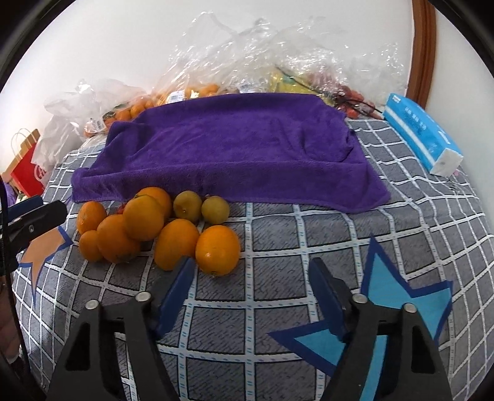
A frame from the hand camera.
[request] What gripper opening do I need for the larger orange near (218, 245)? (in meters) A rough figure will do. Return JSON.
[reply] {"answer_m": 0.03}
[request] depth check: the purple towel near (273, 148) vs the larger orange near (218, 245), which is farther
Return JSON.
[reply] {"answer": "purple towel"}
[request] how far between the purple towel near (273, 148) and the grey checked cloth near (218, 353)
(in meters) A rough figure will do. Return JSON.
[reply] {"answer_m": 0.21}
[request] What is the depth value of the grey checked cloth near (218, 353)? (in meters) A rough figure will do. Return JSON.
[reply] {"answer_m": 0.09}
